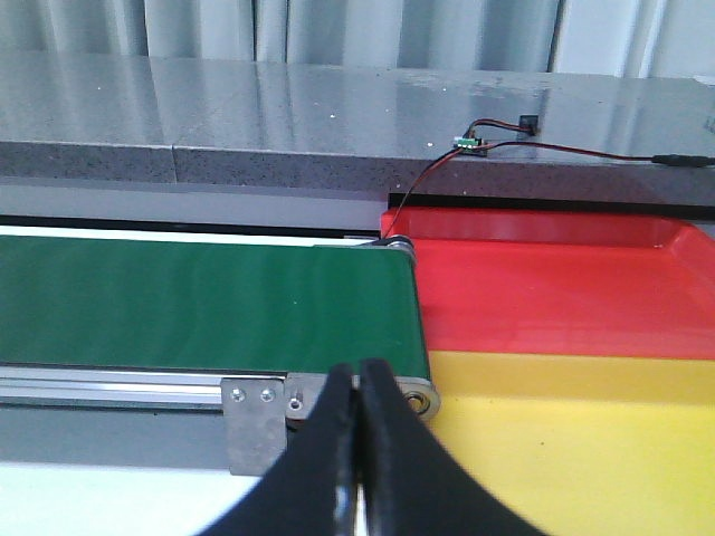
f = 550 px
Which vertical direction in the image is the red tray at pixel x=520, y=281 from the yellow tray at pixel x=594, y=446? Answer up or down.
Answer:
up
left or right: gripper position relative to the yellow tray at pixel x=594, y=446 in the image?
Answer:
left
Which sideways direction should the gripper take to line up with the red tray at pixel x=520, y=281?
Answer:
right
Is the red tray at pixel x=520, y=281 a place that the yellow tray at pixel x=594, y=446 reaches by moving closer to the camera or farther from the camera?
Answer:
farther
